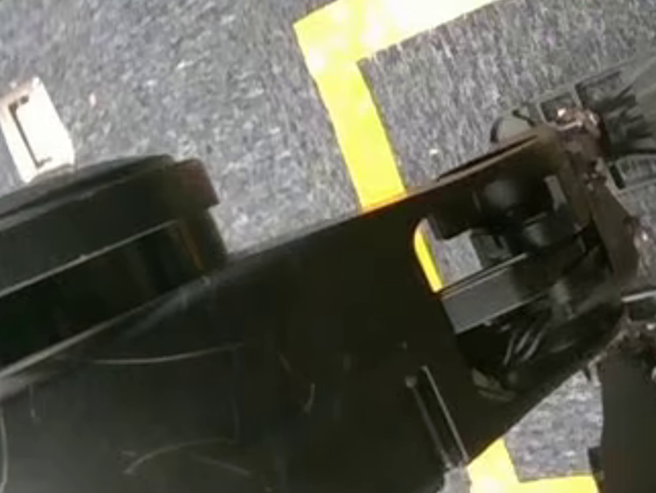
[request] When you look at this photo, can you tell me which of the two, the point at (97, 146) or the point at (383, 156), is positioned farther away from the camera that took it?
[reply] point at (97, 146)
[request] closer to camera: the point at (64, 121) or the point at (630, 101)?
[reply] point at (630, 101)
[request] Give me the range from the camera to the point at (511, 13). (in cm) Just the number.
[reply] 74.3
